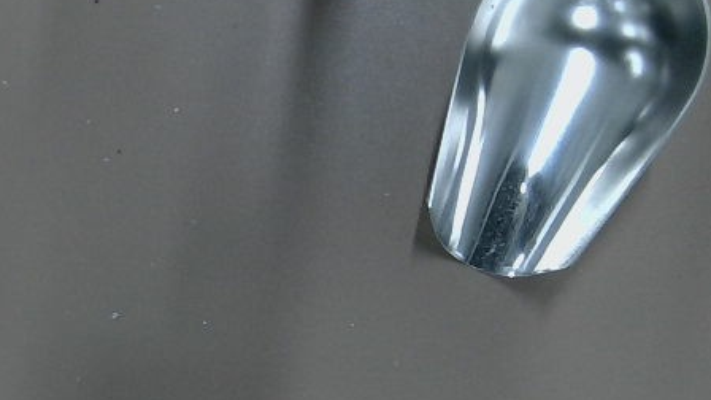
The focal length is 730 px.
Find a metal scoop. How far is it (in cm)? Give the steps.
Position in the image: (567, 102)
Edges: (468, 35), (653, 158)
Size in the image = sqrt((653 - 468)**2 + (158 - 35)**2) = 222 px
Real size ~ 9.6 cm
Distance = focal length * real size / size in the image = 730 * 9.6 / 222 = 31.6 cm
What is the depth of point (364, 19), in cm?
35.6
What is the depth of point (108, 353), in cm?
35.2
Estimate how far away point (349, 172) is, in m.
0.35
